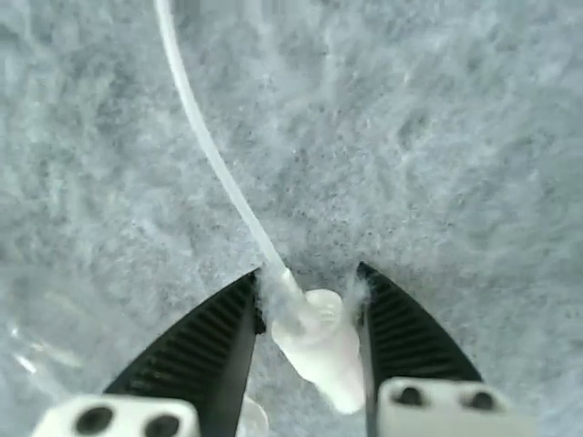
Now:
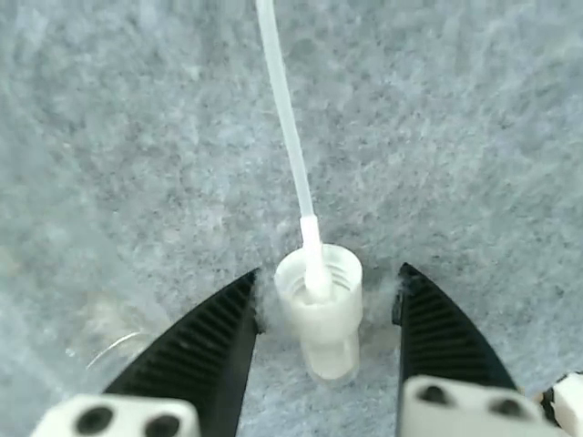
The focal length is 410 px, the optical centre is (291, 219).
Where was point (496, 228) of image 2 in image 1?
[482, 301]
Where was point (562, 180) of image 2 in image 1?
[530, 251]
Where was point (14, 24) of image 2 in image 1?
[73, 247]
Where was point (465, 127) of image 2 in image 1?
[413, 232]
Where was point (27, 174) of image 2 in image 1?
[104, 333]
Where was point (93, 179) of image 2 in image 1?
[146, 328]
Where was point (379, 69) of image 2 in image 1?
[323, 212]
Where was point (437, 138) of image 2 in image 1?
[393, 246]
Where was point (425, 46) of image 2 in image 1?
[353, 188]
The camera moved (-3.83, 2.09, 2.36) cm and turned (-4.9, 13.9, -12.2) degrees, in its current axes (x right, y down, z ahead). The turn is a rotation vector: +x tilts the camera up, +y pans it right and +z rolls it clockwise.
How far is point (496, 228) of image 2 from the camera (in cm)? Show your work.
In image 1: (482, 301)
Lens distortion: small
Without the rotation = (482, 301) rotated by (4.9, -13.9, 12.2) degrees = (354, 286)
Parallax in x = 354 − 496 = -142 px
Pixels from centre = 354 − 291 = 63 px
Depth = (focal length × move right − pixels from centre × move ahead) ÷ parallax = (410 × (-3.83) − 63 × 2.36) ÷ (-142) = (-1570.3 − 148.68) ÷ (-142) = -1718.98 ÷ (-142) = 12.1 cm
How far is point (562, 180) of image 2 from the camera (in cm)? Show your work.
In image 1: (530, 251)
Lens distortion: small
Without the rotation = (530, 251) rotated by (4.9, -13.9, 12.2) degrees = (404, 249)
Parallax in x = 404 − 562 = -158 px
Pixels from centre = 404 − 291 = 113 px
Depth = (focal length × move right − pixels from centre × move ahead) ÷ parallax = (410 × (-3.83) − 113 × 2.36) ÷ (-158) = (-1570.3 − 266.68) ÷ (-158) = -1836.98 ÷ (-158) = 11.6 cm
